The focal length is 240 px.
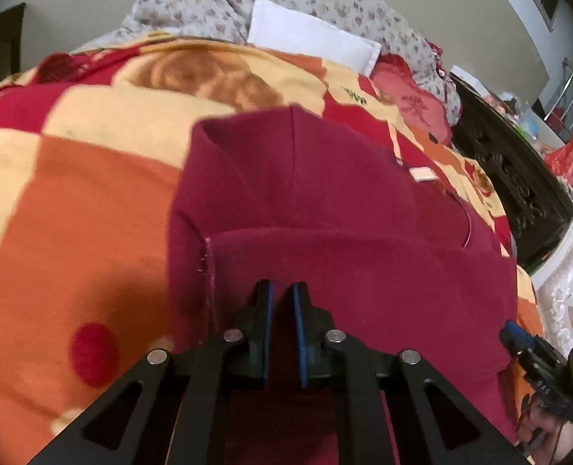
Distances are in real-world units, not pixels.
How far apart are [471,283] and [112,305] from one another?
260 mm

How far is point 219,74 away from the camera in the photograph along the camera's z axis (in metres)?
0.214

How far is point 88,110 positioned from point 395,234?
22.8cm

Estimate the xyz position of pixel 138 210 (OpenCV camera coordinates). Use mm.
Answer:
(-80, -12, 115)

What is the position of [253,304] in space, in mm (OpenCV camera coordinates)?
(-15, 33, 108)

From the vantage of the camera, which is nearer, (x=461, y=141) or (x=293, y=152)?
(x=293, y=152)

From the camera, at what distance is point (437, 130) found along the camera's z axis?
66.5cm

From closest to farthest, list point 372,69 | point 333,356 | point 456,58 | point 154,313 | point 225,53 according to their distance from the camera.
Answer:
1. point 333,356
2. point 154,313
3. point 225,53
4. point 372,69
5. point 456,58

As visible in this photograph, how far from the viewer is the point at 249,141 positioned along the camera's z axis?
0.430ft

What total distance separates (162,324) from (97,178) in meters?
0.091

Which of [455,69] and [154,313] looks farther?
[455,69]

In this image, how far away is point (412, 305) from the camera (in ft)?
0.437

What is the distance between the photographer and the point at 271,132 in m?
0.140

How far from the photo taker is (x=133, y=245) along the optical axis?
10.9 centimetres

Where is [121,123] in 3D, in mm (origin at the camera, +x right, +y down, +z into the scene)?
(-104, -69, 117)

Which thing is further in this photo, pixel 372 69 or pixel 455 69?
pixel 455 69

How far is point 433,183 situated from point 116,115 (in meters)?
0.273

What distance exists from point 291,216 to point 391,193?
8.7 centimetres

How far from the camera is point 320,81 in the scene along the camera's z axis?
0.324 meters

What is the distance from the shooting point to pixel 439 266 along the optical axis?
0.156m

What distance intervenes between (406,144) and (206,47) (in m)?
0.329

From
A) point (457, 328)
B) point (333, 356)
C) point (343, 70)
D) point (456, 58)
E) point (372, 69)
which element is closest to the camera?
point (333, 356)

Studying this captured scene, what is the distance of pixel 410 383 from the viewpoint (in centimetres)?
5.5
